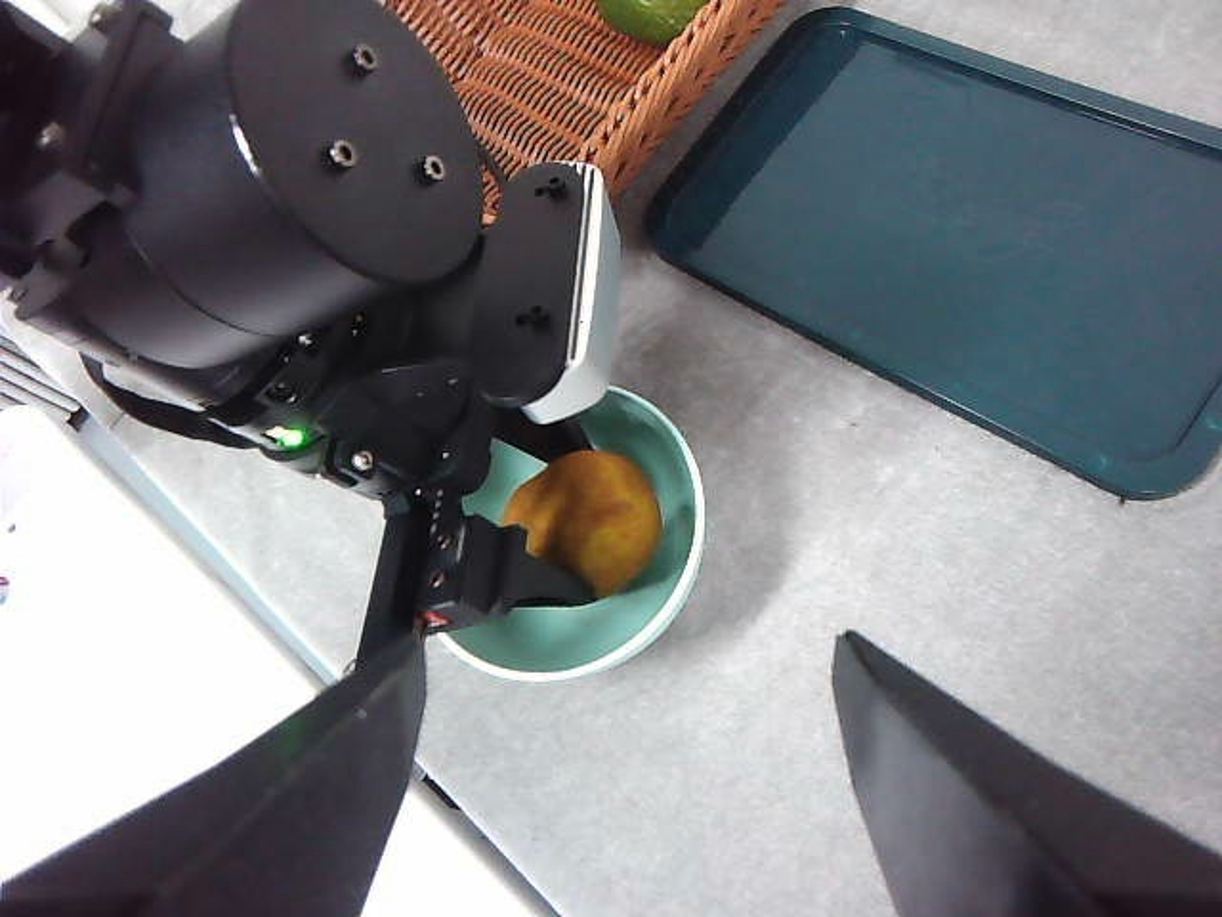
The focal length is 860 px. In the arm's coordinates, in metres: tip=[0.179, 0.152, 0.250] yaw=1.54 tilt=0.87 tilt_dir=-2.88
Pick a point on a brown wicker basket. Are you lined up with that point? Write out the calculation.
Brown wicker basket: at (554, 86)
Going straight down, the gripper lands at: (821, 796)
Error right in the image ≈ -0.110 m
Error up in the image ≈ 0.366 m
Image right, in the arm's axes = (cos(yaw), sin(yaw)) = (cos(1.54), sin(1.54)) = (0.031, 1.000)
Image up, in the arm's axes = (-sin(yaw), cos(yaw)) = (-1.000, 0.031)
Move = error right × image right + error up × image up = -0.110 × (0.031, 1.000) + 0.366 × (-1.000, 0.031) = (-0.369, -0.099) m
Goal = tip + move = (0.179, 0.152) + (-0.369, -0.099) = (-0.190, 0.053) m
Distance to move = √((-0.369)² + (-0.099)²) = 0.382 m
Lined up (within 0.02 m)? 0.382 ≥ 0.02, so no
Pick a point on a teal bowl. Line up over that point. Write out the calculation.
Teal bowl: at (531, 644)
Going straight down, the gripper lands at: (821, 796)
Error right in the image ≈ -0.102 m
Error up in the image ≈ 0.053 m
Image right, in the arm's axes = (cos(yaw), sin(yaw)) = (cos(1.54), sin(1.54)) = (0.031, 1.000)
Image up, in the arm's axes = (-sin(yaw), cos(yaw)) = (-1.000, 0.031)
Move = error right × image right + error up × image up = -0.102 × (0.031, 1.000) + 0.053 × (-1.000, 0.031) = (-0.056, -0.100) m
Goal = tip + move = (0.179, 0.152) + (-0.056, -0.100) = (0.123, 0.052) m
Distance to move = √((-0.056)² + (-0.100)²) = 0.115 m
Lined up already (within 0.02 m)? 0.115 ≥ 0.02, so no
